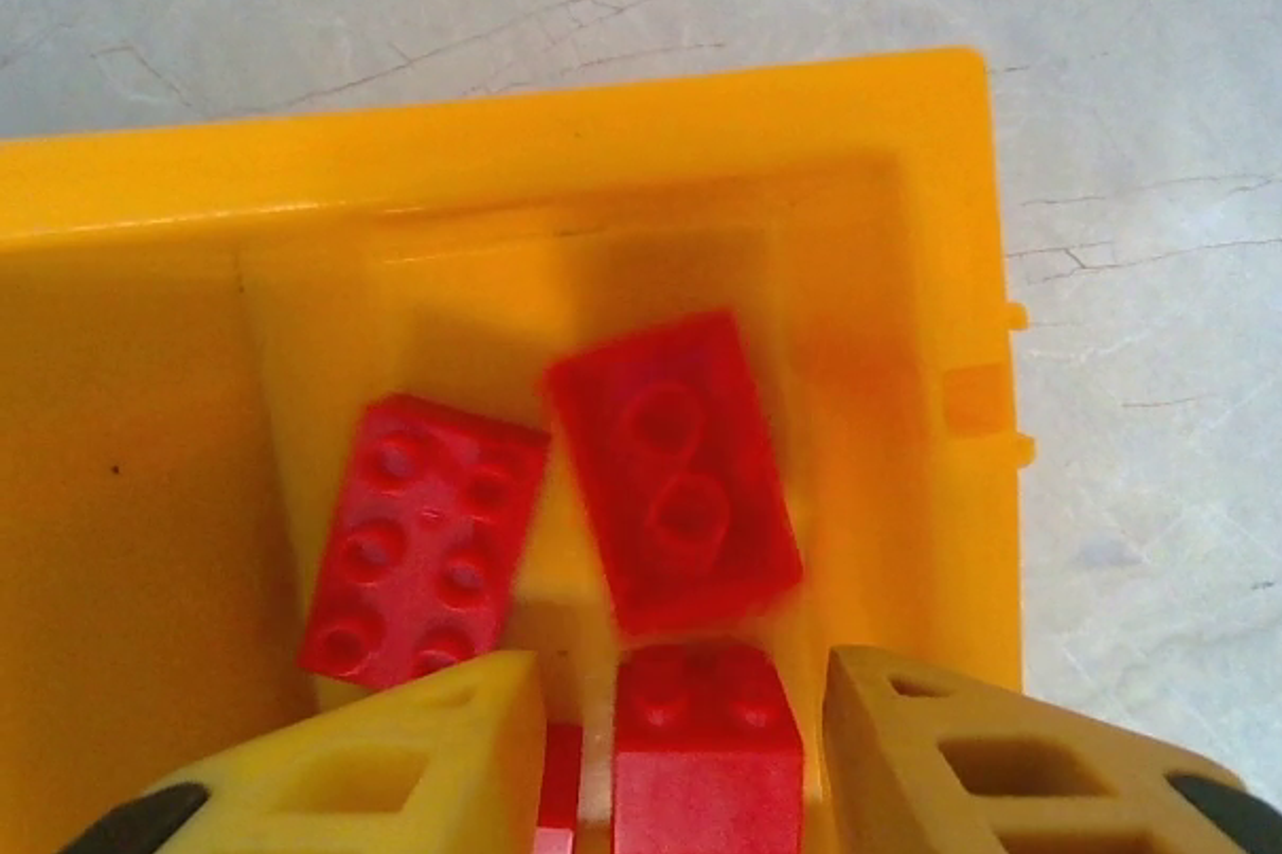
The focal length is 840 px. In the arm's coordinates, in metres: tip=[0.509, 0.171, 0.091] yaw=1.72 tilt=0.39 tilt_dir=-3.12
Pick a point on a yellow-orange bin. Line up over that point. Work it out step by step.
Yellow-orange bin: at (944, 170)
Where the gripper would land: (660, 537)
Error right in the image: about 0.027 m
Error up in the image: about 0.057 m
Image right, in the arm's axes = (cos(yaw), sin(yaw)) = (cos(1.72), sin(1.72)) = (-0.149, 0.989)
Image up, in the arm's axes = (-sin(yaw), cos(yaw)) = (-0.989, -0.149)
Move = error right * image right + error up * image up = 0.027 * (-0.149, 0.989) + 0.057 * (-0.989, -0.149) = (-0.060, 0.018) m
New position = tip + move = (0.509, 0.171) + (-0.060, 0.018) = (0.449, 0.189) m
Length of the move = sqrt((-0.060)^2 + 0.018^2) = 0.063 m
Lined up to begin with (within 0.02 m)? 0.063 >= 0.02, so no
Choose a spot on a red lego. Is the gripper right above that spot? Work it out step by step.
Red lego: at (710, 772)
Where the gripper would land: (660, 537)
Error right in the image: about 0.006 m
Error up in the image: about -0.026 m
Image right, in the arm's axes = (cos(yaw), sin(yaw)) = (cos(1.72), sin(1.72)) = (-0.149, 0.989)
Image up, in the arm's axes = (-sin(yaw), cos(yaw)) = (-0.989, -0.149)
Move = error right * image right + error up * image up = 0.006 * (-0.149, 0.989) + (-0.026) * (-0.989, -0.149) = (0.025, 0.010) m
New position = tip + move = (0.509, 0.171) + (0.025, 0.010) = (0.534, 0.181) m
Length of the move = sqrt(0.025^2 + 0.010^2) = 0.027 m
Lined up (within 0.02 m)? 0.027 >= 0.02, so no
